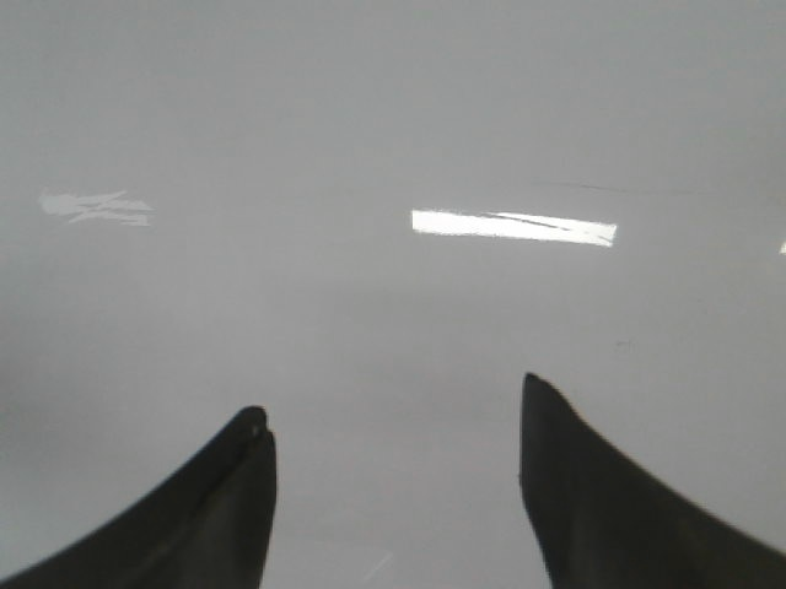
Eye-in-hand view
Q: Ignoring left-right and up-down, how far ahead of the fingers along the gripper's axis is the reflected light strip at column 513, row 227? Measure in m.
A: About 0.281 m along the axis.
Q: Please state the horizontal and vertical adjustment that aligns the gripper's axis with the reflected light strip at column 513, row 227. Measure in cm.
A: The sideways and vertical offset from the gripper's axis to the reflected light strip at column 513, row 227 is 7.6 cm to the right and 3.4 cm down.
